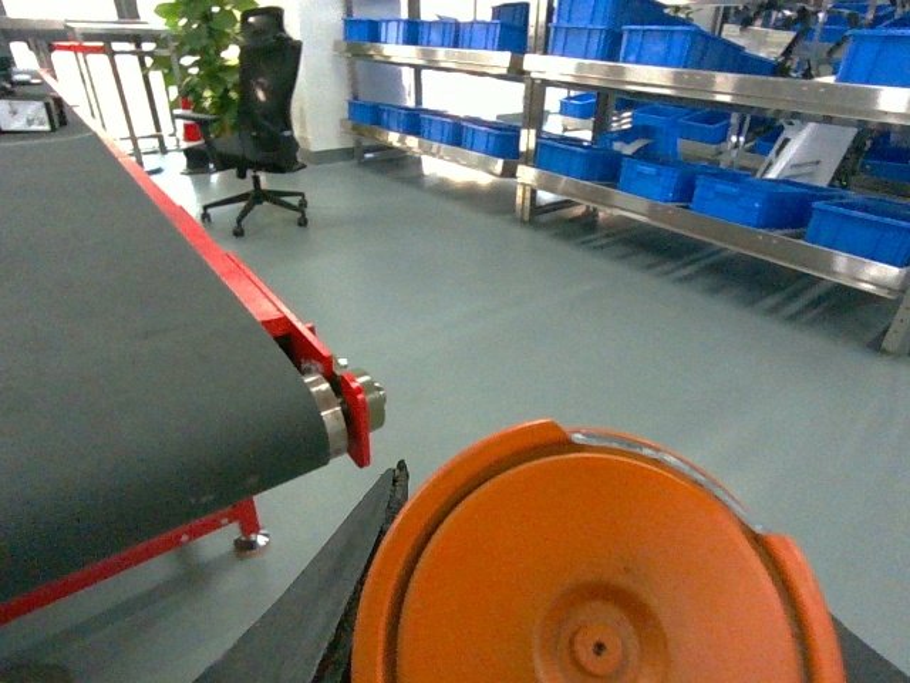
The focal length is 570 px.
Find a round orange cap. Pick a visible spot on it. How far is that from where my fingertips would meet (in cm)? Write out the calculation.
Where the fingertips would meet: pixel (516, 484), depth ≈ 10.1 cm
Round orange cap: pixel (582, 571), depth ≈ 6.4 cm
Forward = object depth − fingertip depth = 6.4 − 10.1 = -3.7 cm
Right of the fingertips ≈ 0.4 cm
Down from the fingertips ≈ 0.2 cm
Distance = √(forward² + right² + down²) = √((-3.7)² + 0.4² + 0.2²) = 3.7 cm
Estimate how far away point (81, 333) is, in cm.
58.5
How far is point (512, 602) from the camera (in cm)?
6.3
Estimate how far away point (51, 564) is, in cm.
40.7
